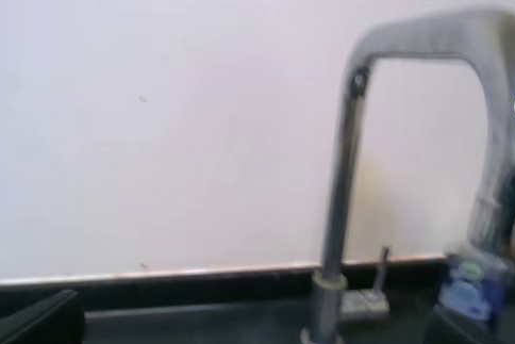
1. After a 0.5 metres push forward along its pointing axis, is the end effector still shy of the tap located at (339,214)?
No.
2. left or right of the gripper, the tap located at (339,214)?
Right.
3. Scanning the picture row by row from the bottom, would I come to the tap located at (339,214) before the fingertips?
No.
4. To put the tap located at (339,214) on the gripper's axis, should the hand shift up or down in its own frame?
Down.
